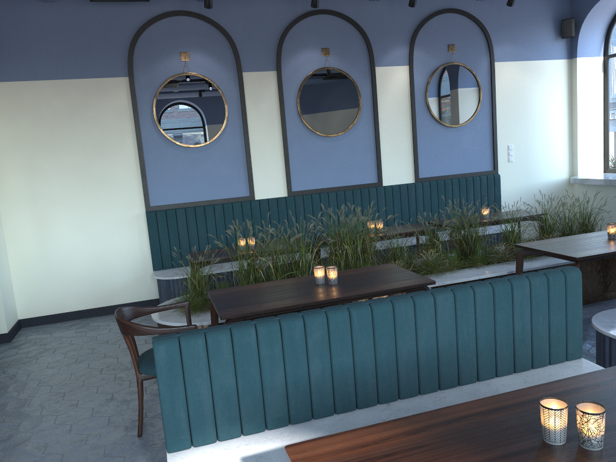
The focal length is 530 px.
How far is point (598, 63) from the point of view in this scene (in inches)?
303

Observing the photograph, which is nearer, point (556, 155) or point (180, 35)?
point (180, 35)

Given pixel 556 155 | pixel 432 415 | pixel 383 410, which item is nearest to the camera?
pixel 432 415

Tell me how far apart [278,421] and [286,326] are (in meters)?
0.44

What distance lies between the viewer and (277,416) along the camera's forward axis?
7.89 ft

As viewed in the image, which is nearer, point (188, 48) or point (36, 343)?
point (36, 343)

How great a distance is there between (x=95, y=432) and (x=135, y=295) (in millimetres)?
2973

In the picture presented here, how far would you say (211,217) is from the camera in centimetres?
638

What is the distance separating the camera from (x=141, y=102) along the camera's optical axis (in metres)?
6.07

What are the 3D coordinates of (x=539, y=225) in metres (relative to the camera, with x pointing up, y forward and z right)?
(0.05, 5.47, 2.37)

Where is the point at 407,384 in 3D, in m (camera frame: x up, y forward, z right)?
(-0.74, 2.58, 0.48)

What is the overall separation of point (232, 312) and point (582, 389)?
1.96 metres

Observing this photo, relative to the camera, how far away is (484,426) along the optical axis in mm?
1721

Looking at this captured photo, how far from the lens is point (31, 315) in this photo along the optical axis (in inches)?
236

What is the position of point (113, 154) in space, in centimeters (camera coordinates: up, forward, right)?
(86, 606, -220)

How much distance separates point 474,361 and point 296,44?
4.92 m

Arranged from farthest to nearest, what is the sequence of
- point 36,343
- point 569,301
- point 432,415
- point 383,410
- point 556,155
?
point 556,155, point 36,343, point 569,301, point 383,410, point 432,415

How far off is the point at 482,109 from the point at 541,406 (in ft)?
21.0

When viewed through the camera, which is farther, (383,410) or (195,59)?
(195,59)

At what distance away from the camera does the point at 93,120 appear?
19.5 ft

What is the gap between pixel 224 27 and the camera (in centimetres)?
625

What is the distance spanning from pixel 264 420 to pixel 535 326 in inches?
57.6

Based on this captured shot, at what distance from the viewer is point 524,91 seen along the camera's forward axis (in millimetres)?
7521
